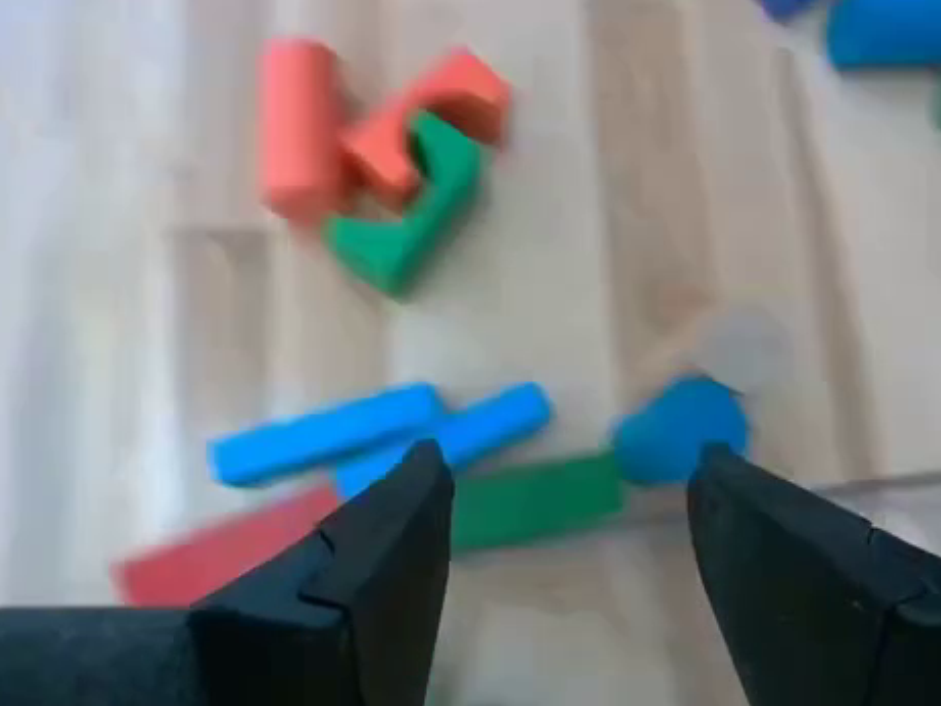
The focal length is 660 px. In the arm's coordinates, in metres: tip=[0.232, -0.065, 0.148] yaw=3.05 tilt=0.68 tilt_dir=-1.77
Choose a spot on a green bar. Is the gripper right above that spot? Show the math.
Green bar: pixel (531, 498)
Spot straight below the gripper: (506, 536)
Gap right in the picture ≈ 0.009 m
Gap up in the picture ≈ 0.013 m
Picture right, in the arm's axes = (cos(yaw), sin(yaw)) = (cos(3.05), sin(3.05)) = (-0.996, 0.091)
Picture up, in the arm's axes = (-sin(yaw), cos(yaw)) = (-0.091, -0.996)
Move = gap right * picture right + gap up * picture up = 0.009 * (-0.996, 0.091) + 0.013 * (-0.091, -0.996) = (-0.010, -0.012) m
Goal = tip + move = (0.232, -0.065) + (-0.010, -0.012) = (0.222, -0.077) m
Length of the move = sqrt((-0.010)^2 + (-0.012)^2) = 0.016 m
Lined up (within 0.02 m)? 0.016 < 0.02, so yes
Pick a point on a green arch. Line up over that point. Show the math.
Green arch: pixel (407, 223)
Spot straight below the gripper: (506, 536)
Gap right in the picture ≈ -0.038 m
Gap up in the picture ≈ 0.105 m
Picture right, in the arm's axes = (cos(yaw), sin(yaw)) = (cos(3.05), sin(3.05)) = (-0.996, 0.091)
Picture up, in the arm's axes = (-sin(yaw), cos(yaw)) = (-0.091, -0.996)
Move = gap right * picture right + gap up * picture up = -0.038 * (-0.996, 0.091) + 0.105 * (-0.091, -0.996) = (0.028, -0.108) m
Goal = tip + move = (0.232, -0.065) + (0.028, -0.108) = (0.260, -0.173) m
Length of the move = sqrt(0.028^2 + (-0.108)^2) = 0.112 m
Lined up before the move (within 0.02 m)? 0.112 >= 0.02, so no
